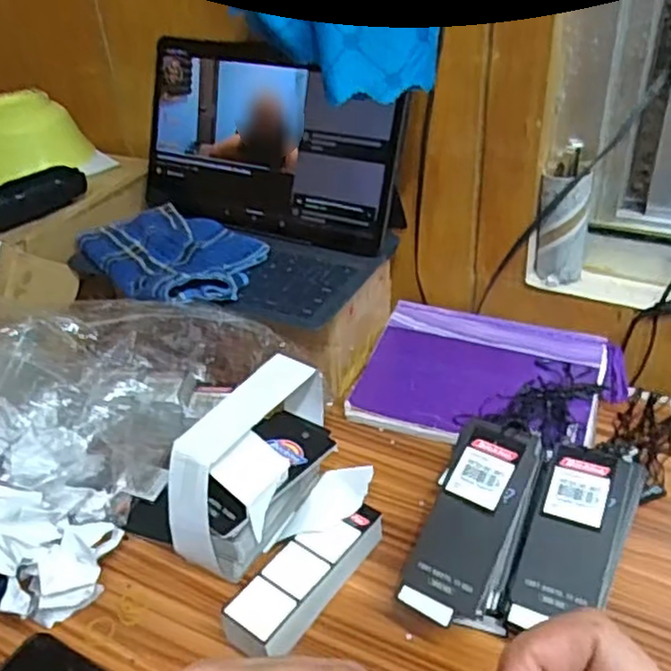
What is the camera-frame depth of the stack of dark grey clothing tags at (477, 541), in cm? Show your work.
Edges: (490, 422), (446, 628)
Real size parallel to the image plane ~ 13.5 cm
Size in the image = sqrt((490 - 446)**2 + (628 - 422)**2) = 211 px
Focal length ~ 690 px
Depth = focal length * real size / size in the image = 690 * 13.5 / 211 = 44.1 cm
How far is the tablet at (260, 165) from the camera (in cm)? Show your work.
Edges: (267, 44), (269, 322)
Real size parallel to the image plane ~ 24.8 cm
Size in the image = sqrt((269 - 267)**2 + (322 - 44)**2) = 278 px
Depth = focal length * real size / size in the image = 690 * 24.8 / 278 = 61.6 cm
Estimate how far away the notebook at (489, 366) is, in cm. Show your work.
Edges: (370, 354), (624, 400)
Real size parallel to the image plane ~ 23.1 cm
Size in the image = sqrt((624 - 370)**2 + (400 - 354)**2) = 258 px
Depth = focal length * real size / size in the image = 690 * 23.1 / 258 = 61.8 cm
